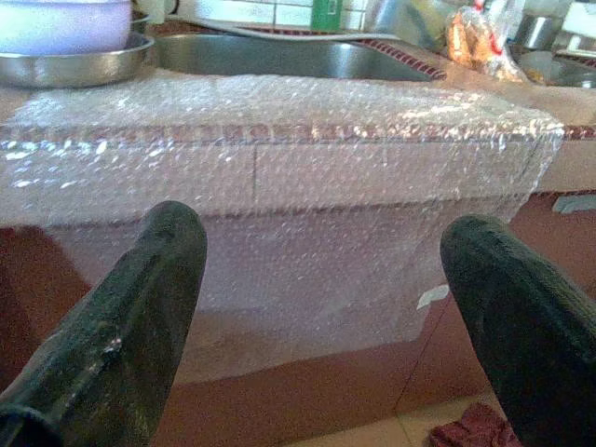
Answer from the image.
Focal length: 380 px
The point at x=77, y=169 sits 10.5 in from the camera.
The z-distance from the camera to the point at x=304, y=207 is 13.3 in.
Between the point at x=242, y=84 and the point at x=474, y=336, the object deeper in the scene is the point at x=242, y=84.
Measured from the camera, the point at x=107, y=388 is 2.2 in away.
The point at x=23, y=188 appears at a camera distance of 10.4 in.
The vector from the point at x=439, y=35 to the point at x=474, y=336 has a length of 28.4 in.
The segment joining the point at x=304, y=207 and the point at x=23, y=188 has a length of 8.3 in.
